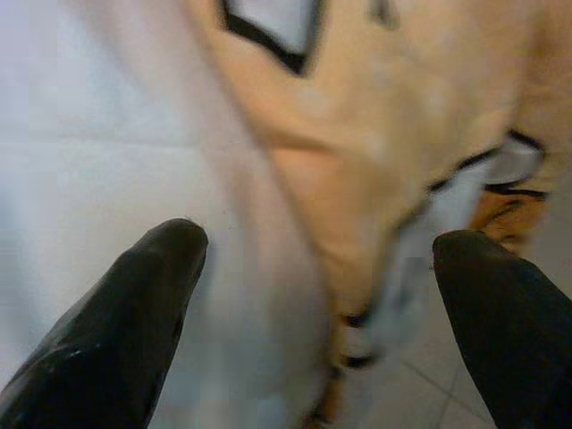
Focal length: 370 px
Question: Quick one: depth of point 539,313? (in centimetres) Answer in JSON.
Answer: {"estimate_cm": 6.3}

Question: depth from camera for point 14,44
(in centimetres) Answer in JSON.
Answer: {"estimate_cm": 10.1}

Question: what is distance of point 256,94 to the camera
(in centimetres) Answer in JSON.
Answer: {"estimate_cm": 10.8}

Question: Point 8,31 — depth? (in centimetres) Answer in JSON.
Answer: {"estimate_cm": 10.1}

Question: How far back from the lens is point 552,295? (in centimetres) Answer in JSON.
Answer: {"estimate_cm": 6.6}

